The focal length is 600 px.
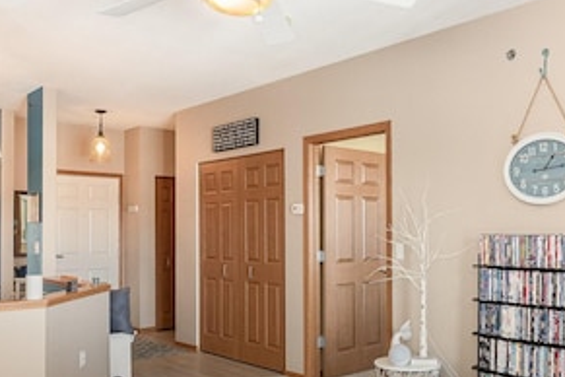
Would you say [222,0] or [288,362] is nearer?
[222,0]

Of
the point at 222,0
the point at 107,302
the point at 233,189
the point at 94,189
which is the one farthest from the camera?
the point at 94,189

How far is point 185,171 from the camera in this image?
682 centimetres

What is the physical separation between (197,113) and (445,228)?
345 centimetres

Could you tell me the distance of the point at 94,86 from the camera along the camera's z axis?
19.0 feet

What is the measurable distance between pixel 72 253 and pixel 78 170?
3.41 ft

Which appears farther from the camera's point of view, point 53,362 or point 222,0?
point 53,362

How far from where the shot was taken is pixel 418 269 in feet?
14.1

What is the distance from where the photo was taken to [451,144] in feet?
13.5

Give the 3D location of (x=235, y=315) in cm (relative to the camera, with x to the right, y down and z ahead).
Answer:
(-46, 129, 604)

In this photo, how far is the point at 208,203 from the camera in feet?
21.3

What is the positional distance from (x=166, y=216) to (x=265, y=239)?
269cm

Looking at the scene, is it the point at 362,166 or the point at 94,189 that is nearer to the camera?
the point at 362,166

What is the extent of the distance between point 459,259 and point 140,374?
3129mm

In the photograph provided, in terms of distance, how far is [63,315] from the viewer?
413cm

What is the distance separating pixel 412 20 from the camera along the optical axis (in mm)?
4030

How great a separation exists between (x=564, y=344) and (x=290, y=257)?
8.62 ft

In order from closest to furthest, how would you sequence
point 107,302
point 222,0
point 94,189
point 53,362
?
point 222,0
point 53,362
point 107,302
point 94,189

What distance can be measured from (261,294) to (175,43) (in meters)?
2.45

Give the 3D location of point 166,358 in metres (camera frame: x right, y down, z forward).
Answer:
(-1.18, 1.75, 6.13)

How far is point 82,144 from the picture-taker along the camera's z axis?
771 centimetres

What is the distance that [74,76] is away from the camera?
547 cm

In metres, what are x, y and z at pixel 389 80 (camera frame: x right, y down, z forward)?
(0.81, -0.80, 4.61)
